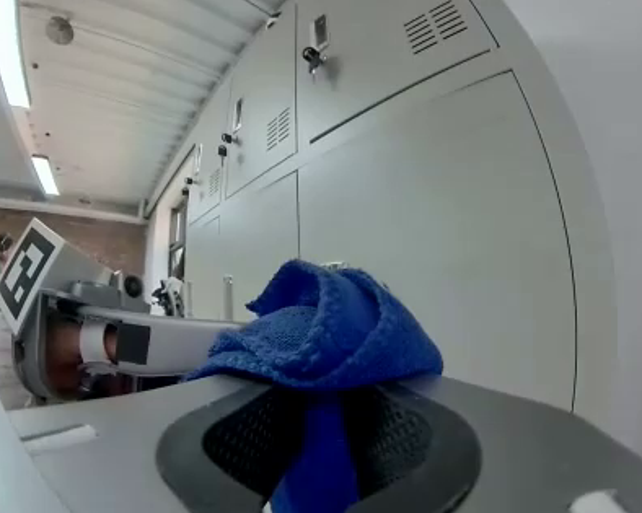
<question>hey which is further back, the point at column 163, row 196 or the point at column 497, row 192
Tell me briefly.</question>
<answer>That would be the point at column 163, row 196.</answer>
<question>Relative to the camera, is the point at column 310, row 59 farther off than the point at column 101, row 144?</question>
<answer>No</answer>
<question>If I'm looking through this camera, how far away is the point at column 390, row 329? Tell me briefly.</question>
<answer>3.2 inches from the camera.</answer>
<question>Kindly provide the distance between the point at column 310, row 59 and the point at column 370, row 103. Tell me briefly.</question>
<answer>Best guess: 5.7 inches.</answer>
<question>What's the depth to the point at column 370, row 103? Tell me briefly.</question>
<answer>It's roughly 10.2 inches from the lens.</answer>
<question>Give me the depth of the point at column 403, row 142. Tell me briefly.</question>
<answer>Somewhere near 9.1 inches.</answer>
<question>Measure the straight-line distance from the point at column 101, row 144 to the point at column 390, row 329. Tell me briefly.</question>
<answer>Looks like 143.7 inches.</answer>
<question>how far apart the point at column 497, row 192 and the point at column 403, row 142
Tell me briefly.</question>
<answer>approx 4.3 inches</answer>
